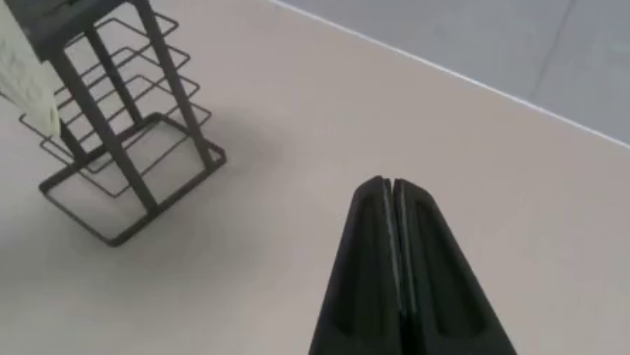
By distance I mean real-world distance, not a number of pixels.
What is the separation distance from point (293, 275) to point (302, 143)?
17.6cm

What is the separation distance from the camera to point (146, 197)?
1.467 ft

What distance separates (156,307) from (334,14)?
0.463 metres

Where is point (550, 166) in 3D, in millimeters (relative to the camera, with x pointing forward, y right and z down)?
(505, 266, -13)

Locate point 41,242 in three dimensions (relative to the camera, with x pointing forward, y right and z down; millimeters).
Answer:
(443, -249, 60)

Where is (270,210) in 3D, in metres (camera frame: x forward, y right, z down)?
(0.471, -0.044, 0.033)

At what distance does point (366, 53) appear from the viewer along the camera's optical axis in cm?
64.8

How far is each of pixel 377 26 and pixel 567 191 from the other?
0.324 m

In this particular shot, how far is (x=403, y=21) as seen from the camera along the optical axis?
60.2cm

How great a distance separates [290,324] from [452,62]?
1.281ft

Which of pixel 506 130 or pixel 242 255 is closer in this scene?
pixel 242 255

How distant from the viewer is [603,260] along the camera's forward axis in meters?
0.429

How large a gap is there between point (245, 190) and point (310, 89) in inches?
7.15

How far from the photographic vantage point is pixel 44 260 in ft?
1.410

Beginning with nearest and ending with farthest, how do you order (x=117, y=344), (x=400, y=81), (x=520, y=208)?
(x=117, y=344), (x=520, y=208), (x=400, y=81)

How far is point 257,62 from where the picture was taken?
648 mm

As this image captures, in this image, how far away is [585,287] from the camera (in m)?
0.409

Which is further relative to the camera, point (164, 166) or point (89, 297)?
point (164, 166)

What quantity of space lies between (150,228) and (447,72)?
0.408 meters

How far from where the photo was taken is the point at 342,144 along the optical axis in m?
0.538

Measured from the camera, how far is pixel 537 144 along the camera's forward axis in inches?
20.67

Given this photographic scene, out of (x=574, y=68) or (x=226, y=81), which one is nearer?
(x=574, y=68)

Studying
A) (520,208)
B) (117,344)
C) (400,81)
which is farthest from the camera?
(400,81)
